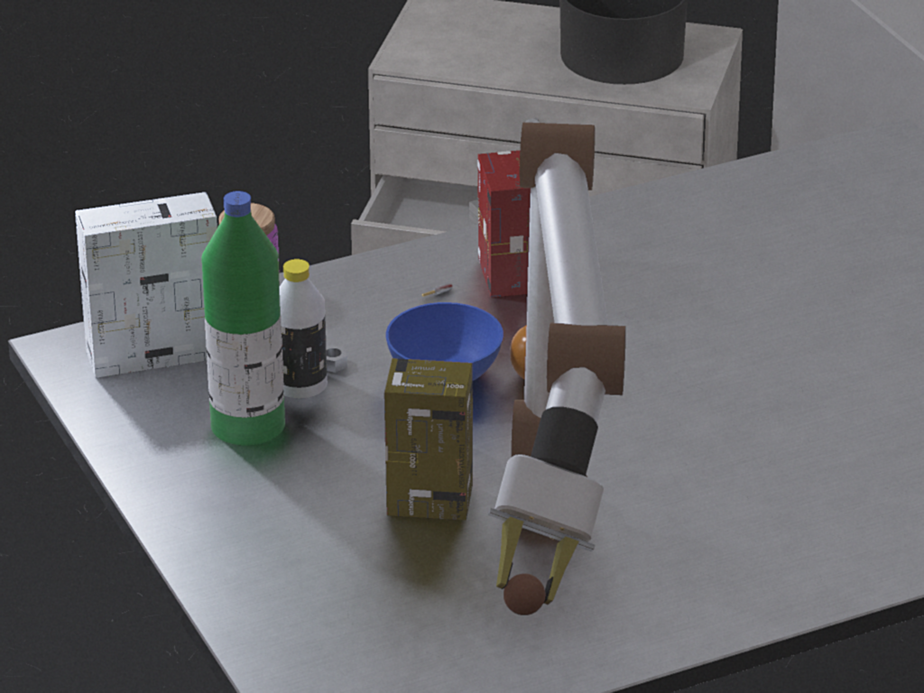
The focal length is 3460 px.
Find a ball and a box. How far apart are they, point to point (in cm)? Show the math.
Ball: pixel (524, 594), depth ≈ 350.0 cm
Box: pixel (429, 438), depth ≈ 387.2 cm
Difference in the image plane ≈ 17.8 cm
Depth difference = 387.2 - 350.0 = 37.2 cm
Straight-line distance = √(difference in the image plane² + depth difference²) = √(17.8² + 37.2²) = 41.2 cm
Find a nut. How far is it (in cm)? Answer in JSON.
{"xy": [336, 358], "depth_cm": 417.7}
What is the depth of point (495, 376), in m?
4.173
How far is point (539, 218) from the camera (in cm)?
382.0
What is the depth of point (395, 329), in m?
4.179
